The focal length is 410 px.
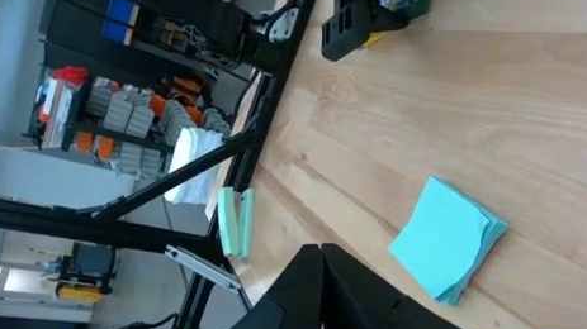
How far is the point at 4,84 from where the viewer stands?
441.7 cm

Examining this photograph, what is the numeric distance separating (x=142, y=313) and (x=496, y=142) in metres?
4.793

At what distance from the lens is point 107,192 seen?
519.9 cm

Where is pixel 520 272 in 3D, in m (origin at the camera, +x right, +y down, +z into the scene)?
(0.153, 0.073, 0.277)

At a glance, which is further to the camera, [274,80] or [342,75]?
[274,80]

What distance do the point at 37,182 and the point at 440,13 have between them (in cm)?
557.2

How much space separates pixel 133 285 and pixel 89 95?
3192 mm

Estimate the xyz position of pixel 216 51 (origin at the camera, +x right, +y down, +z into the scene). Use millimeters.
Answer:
(-119, -172, 632)

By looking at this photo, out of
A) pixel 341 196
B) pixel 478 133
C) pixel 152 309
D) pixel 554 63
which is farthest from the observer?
pixel 152 309

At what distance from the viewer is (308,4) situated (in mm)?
674

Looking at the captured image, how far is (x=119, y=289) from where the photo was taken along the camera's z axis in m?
5.211

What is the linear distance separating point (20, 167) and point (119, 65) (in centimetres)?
204.5

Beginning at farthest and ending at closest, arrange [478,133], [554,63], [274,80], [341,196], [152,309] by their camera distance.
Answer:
[152,309]
[274,80]
[341,196]
[478,133]
[554,63]

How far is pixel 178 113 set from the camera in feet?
9.584

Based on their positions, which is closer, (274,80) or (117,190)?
(274,80)

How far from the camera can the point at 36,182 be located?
488.7cm

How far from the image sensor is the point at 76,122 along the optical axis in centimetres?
245.0

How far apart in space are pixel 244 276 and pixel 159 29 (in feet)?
12.996

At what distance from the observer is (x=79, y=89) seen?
2529 millimetres

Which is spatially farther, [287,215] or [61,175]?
[61,175]

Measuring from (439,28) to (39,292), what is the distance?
5959 mm

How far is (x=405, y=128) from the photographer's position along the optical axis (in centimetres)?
41.5

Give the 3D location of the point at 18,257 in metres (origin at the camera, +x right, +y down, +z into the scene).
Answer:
(-3.374, 1.138, 4.798)
